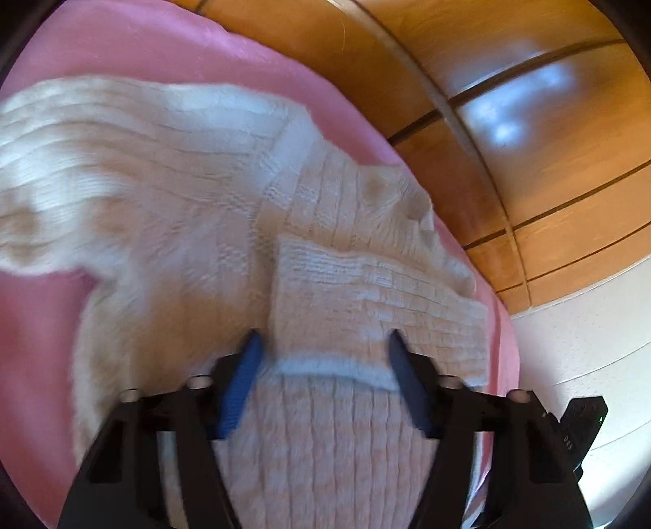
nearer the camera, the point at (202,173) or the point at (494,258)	the point at (202,173)
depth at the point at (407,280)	215 millimeters
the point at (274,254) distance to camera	144 millimeters
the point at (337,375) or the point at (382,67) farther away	the point at (382,67)
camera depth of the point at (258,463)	96 millimeters
